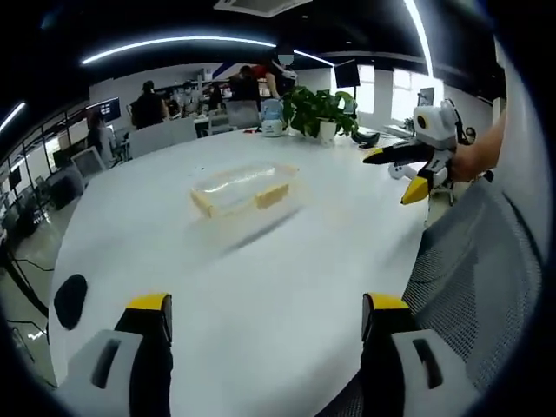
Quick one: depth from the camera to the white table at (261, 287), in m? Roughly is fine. Estimated at 0.21 m.
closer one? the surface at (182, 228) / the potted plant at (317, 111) That's the surface at (182, 228).
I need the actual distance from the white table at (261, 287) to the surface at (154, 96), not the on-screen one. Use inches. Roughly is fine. Straight line: 104 in.
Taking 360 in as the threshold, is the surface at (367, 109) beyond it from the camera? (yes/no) No
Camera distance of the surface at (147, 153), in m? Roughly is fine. It's about 0.88 m away.
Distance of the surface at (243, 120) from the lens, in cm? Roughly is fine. 212 cm.
